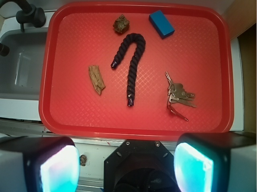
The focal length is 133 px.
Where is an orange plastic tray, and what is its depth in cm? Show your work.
Pixel: (56, 120)
Opposite edges: (43, 67), (231, 74)
Span in pixels = sqrt((231 - 43)^2 + (74 - 67)^2) = 188 px
Actual span ≈ 40.8 cm
Distance from the camera = focal length * actual span / span in pixels = 133 * 40.8 / 188 = 28.9 cm
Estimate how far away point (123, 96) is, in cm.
28.0
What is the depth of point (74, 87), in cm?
28.4
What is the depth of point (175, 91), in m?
0.275
